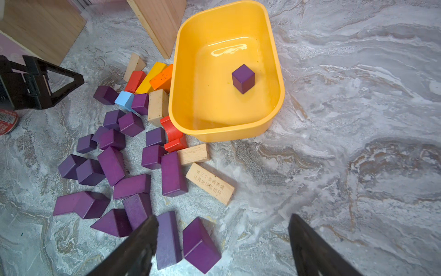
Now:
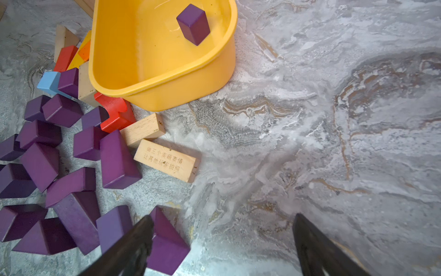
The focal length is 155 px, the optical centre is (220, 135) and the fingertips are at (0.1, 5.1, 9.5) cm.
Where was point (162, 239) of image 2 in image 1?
[204, 245]
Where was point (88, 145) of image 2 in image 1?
[153, 159]
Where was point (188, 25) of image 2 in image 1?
[240, 82]
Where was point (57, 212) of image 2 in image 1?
[124, 205]
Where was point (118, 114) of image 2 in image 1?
[179, 140]
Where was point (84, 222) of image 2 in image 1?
[142, 217]
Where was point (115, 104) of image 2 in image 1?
[173, 129]
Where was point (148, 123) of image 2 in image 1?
[199, 151]
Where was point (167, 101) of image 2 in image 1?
[216, 137]
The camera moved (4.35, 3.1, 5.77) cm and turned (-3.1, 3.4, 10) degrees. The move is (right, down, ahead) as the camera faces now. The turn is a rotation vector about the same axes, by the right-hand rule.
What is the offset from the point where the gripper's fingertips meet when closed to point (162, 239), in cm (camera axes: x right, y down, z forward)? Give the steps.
In image 1: (204, 245)
Lens distortion: small
Corrected for the turn = (204, 245) rotated by (3.1, -3.4, -10) degrees = (214, 235)
Parallax in x = 214 - 162 = 52 px
Pixels from centre = 214 - 220 = -6 px
Depth = (focal length × move right - pixels from centre × move ahead) / parallax = (155 × 4.35 - (-6) × 5.77) / 52 = (674.25 - (-34.62)) / 52 = 708.87 / 52 = 13.6 cm
Right of the camera ≈ -5.1 cm
Down from the camera ≈ 8.5 cm
From the fingertips = (right, down, depth) - fingertips = (-5.1, 8.5, 13.6) - (0.1, 5.1, 9.5) = (-5.2, 3.4, 4.1) cm
If I closed now, would that point be between the fingertips? no
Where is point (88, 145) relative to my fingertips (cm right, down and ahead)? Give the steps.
In image 1: (153, 159)
Lens distortion: small
Corrected for the turn = (153, 159) rotated by (3.1, -3.4, -10) degrees = (147, 163)
Parallax in x = 147 - 88 = 59 px
Pixels from centre = 147 - 220 = -73 px
Depth = (focal length × move right - pixels from centre × move ahead) / parallax = (155 × 4.35 - (-73) × 5.77) / 59 = (674.25 - (-421.21)) / 59 = 1095.46 / 59 = 18.6 cm
Right of the camera = (x - centre x) × depth / focal length = (88 - 220) × 18.6 / 155 = -15.8 cm
Down from the camera = (y - centre y) × depth / focal length = (145 - 135) × 18.6 / 155 = 1.2 cm
From the fingertips = (right, down, depth) - fingertips = (-15.8, 1.2, 18.6) - (0.1, 5.1, 9.5) = (-15.9, -3.9, 9.1) cm
If I closed now, would that point be between the fingertips? no
